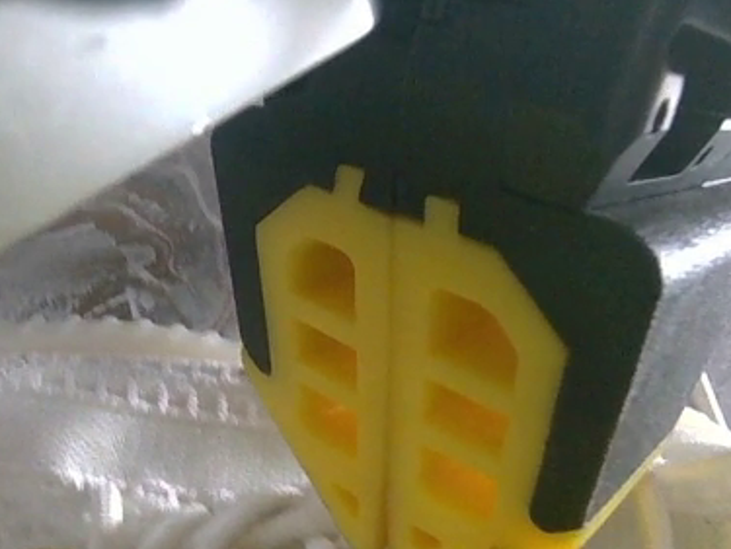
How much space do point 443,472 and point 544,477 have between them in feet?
0.056

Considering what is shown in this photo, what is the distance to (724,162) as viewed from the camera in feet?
0.309

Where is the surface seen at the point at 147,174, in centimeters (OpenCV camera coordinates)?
(-5.7, -2.6, 19.4)

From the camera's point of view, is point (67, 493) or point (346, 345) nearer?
point (346, 345)

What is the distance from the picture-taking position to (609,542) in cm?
12.9

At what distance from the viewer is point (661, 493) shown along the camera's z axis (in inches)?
5.32

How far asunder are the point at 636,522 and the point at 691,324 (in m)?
0.063

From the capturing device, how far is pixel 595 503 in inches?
3.28

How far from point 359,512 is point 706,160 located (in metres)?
0.062

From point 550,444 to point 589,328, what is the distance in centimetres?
1.6

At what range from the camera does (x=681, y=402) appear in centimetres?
9.6

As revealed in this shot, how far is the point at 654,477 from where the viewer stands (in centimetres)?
13.8

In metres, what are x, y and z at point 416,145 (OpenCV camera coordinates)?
(0.005, -0.012, 0.073)

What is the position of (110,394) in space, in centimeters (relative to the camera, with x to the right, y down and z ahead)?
(-5.0, 2.4, 14.6)

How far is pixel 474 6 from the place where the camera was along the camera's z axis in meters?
0.065

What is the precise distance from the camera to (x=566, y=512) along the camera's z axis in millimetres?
84

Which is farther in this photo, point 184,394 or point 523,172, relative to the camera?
point 184,394

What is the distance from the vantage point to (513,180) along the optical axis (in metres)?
0.069

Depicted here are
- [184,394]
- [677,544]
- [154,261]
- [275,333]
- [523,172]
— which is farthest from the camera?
[154,261]

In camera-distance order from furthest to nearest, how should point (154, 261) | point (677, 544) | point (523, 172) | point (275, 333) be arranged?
point (154, 261)
point (677, 544)
point (275, 333)
point (523, 172)

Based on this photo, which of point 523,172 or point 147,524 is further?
point 147,524

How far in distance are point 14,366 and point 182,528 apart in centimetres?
4.7
